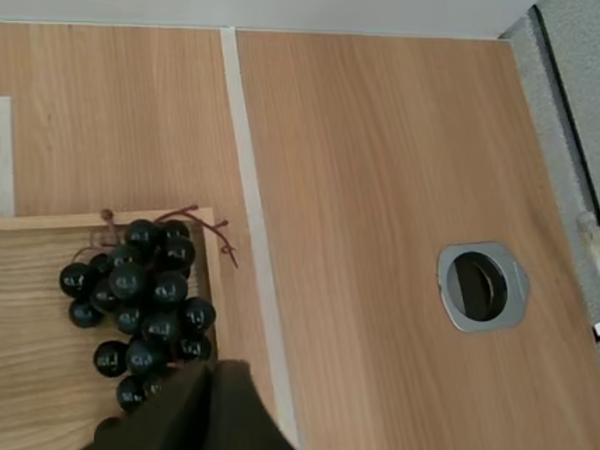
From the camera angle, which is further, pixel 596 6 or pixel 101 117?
pixel 596 6

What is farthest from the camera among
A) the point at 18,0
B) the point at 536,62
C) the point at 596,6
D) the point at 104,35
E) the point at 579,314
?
the point at 536,62

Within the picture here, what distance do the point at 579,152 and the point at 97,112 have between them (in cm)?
38.4

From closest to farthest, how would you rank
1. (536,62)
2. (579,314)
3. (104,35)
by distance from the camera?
(104,35), (579,314), (536,62)

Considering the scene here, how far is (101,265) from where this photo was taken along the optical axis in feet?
1.066

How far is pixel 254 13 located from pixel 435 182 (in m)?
0.198

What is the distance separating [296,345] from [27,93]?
25.6cm

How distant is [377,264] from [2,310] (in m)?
0.258

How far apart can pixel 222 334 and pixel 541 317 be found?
0.267 m

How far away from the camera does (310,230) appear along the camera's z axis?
1.330ft

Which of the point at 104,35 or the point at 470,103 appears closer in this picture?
the point at 104,35

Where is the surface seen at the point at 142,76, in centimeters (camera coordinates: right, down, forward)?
(-11.7, -11.0, 39.8)

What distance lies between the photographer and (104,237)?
347 mm

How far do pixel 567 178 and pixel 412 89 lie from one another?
0.152 metres

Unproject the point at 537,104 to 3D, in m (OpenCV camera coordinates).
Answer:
(0.212, -0.108, 0.495)

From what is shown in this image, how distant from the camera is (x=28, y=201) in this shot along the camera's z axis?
0.349 metres

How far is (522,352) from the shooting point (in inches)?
17.01

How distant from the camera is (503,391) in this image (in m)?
0.418

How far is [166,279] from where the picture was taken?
0.296 m

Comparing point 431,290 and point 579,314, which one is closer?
point 431,290

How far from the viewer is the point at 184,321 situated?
0.296 meters

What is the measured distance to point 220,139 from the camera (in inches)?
15.89

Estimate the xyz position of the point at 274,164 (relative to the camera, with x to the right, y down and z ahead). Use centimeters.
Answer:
(-2.0, -4.5, 41.1)
